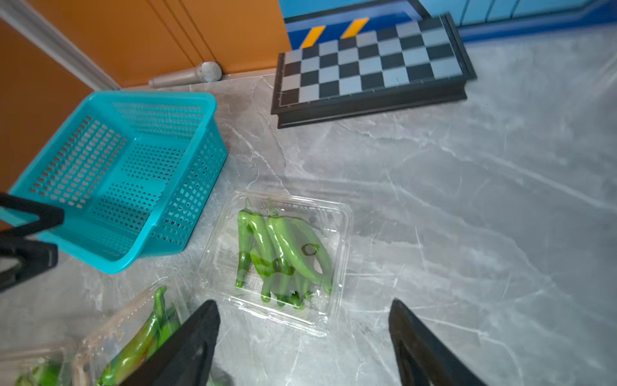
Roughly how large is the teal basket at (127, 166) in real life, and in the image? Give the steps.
Real size: about 26.4 cm
Edges: (77, 258), (161, 92)
Size in the image = sqrt((161 - 77)^2 + (258 - 92)^2) = 186 px
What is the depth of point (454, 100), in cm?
34.5
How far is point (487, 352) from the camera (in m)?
0.219
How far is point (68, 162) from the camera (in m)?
0.429
